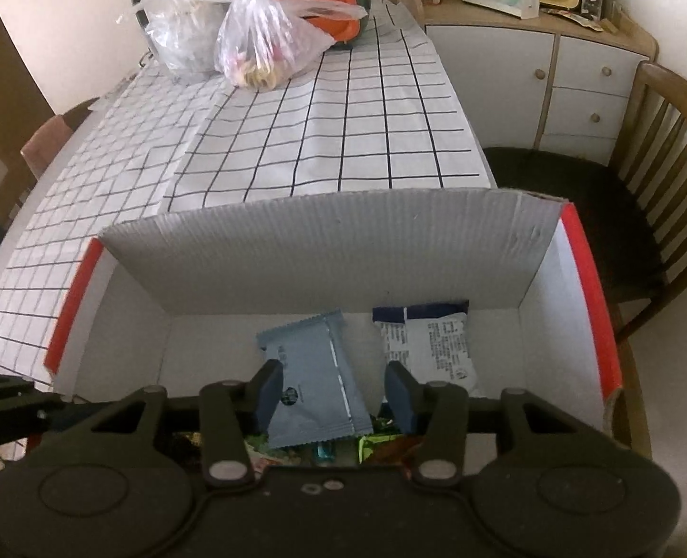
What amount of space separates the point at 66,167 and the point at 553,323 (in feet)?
2.487

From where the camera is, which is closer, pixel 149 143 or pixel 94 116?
pixel 149 143

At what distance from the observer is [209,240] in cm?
19.1

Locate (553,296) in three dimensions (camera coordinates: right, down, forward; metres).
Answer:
(0.109, 0.009, 0.162)

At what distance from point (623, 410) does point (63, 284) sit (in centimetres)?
126.3

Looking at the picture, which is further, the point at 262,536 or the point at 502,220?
the point at 502,220

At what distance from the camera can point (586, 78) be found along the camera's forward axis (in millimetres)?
557

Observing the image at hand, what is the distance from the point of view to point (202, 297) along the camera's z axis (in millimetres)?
243

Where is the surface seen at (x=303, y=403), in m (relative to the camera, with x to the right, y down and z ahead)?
(-0.023, 0.071, 0.194)

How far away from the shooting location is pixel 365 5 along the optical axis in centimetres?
45.3

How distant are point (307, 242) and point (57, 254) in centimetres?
39.7

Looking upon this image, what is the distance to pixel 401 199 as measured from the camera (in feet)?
0.524

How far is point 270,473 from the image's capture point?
0.181ft

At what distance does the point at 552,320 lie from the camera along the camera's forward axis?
16.2 centimetres

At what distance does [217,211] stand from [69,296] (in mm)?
109

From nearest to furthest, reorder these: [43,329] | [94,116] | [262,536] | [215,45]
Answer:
[262,536] → [43,329] → [215,45] → [94,116]

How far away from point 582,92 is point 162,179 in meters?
0.852

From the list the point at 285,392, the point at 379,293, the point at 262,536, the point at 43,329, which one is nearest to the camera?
the point at 262,536

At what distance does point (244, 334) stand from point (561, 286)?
0.688ft

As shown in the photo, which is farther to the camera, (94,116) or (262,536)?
(94,116)

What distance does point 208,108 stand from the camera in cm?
45.5

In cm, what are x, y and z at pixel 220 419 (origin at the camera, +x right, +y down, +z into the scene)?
(-2.8, 3.2, 7.3)

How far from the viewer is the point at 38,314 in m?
0.308
